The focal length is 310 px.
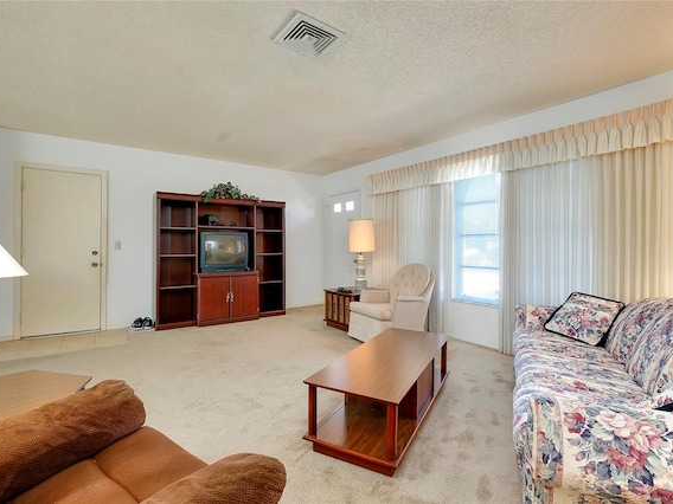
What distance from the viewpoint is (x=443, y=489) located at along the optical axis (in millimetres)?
1493

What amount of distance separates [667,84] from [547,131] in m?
0.82

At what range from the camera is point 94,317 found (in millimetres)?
4306

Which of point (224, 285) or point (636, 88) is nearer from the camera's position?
point (636, 88)

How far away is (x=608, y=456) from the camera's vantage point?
1.01m

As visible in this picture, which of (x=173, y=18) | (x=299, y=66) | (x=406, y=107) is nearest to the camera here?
(x=173, y=18)

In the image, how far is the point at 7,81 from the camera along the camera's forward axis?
2.66 m

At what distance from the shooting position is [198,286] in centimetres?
454

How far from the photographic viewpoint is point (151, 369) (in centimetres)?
296

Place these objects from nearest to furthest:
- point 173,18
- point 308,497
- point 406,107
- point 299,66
point 308,497 → point 173,18 → point 299,66 → point 406,107

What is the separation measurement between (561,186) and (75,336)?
229 inches

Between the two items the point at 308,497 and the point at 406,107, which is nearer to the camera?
the point at 308,497

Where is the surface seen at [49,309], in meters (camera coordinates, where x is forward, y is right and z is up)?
(4.08, -3.65, -0.73)

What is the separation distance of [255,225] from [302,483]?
4.12 m

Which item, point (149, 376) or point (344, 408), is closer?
point (344, 408)

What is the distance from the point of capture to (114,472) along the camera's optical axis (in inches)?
36.4

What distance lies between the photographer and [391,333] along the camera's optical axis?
113 inches

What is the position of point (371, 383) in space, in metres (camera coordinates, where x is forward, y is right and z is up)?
(1.79, 0.20, -0.75)

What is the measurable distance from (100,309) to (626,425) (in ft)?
17.5

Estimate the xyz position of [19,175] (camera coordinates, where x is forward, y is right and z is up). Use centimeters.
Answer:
(390, -385, 93)

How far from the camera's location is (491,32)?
6.55 ft

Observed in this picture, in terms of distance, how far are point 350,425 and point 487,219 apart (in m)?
2.80

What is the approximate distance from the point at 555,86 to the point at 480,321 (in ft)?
8.07
